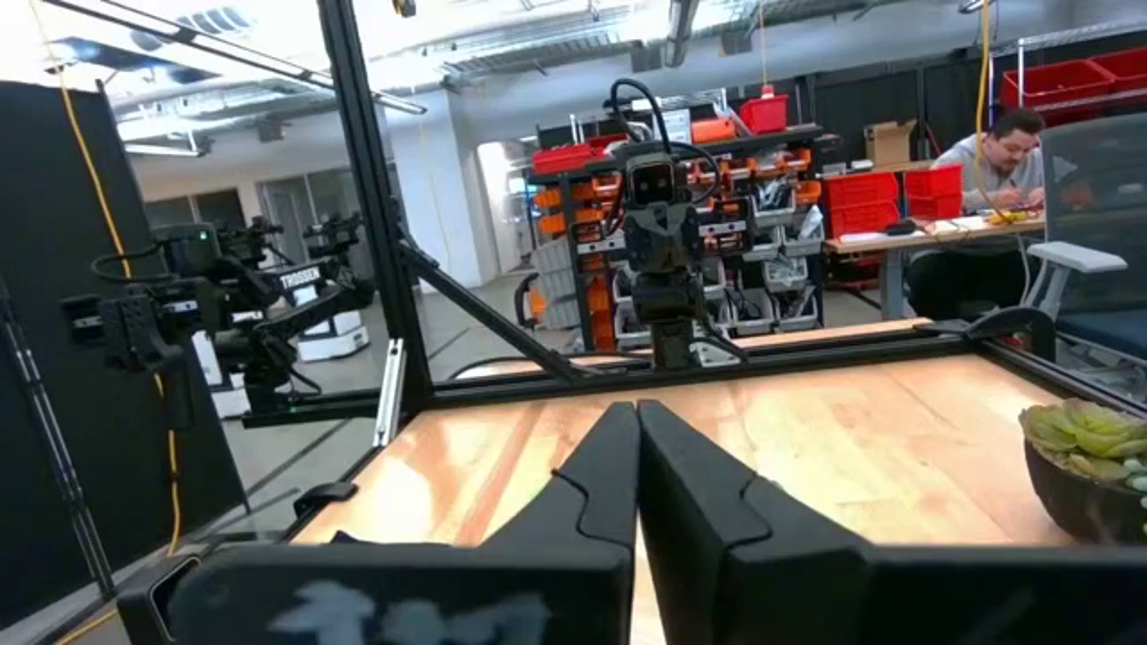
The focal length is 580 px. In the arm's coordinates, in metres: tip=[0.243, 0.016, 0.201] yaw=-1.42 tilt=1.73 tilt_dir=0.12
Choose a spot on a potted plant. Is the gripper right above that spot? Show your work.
Potted plant: pixel (1085, 447)
Where the gripper would land: below the picture
Error right in the picture ≈ 0.273 m
Error up in the picture ≈ 0.217 m
Picture right, in the arm's axes = (cos(yaw), sin(yaw)) = (cos(-1.42), sin(-1.42)) = (0.150, -0.989)
Picture up, in the arm's axes = (-sin(yaw), cos(yaw)) = (0.989, 0.150)
Move = error right × picture right + error up × picture up = 0.273 × (0.150, -0.989) + 0.217 × (0.989, 0.150) = (0.256, -0.237) m
New position = tip + move = (0.243, 0.016) + (0.256, -0.237) = (0.499, -0.221) m
Length of the move = √(0.256² + (-0.237)²) = 0.349 m
Lined up (within 0.02 m)? 0.349 ≥ 0.02, so no
